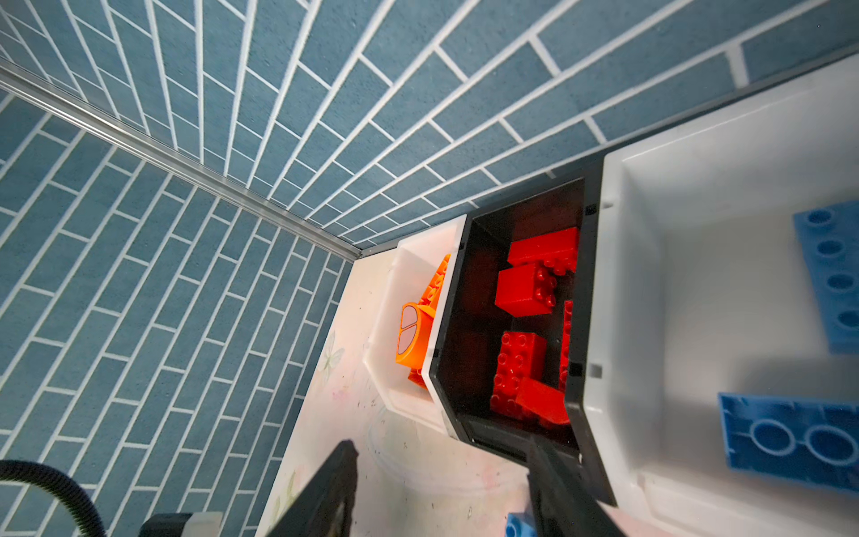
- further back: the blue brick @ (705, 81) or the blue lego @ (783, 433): The blue brick
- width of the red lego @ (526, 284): 2.0 in
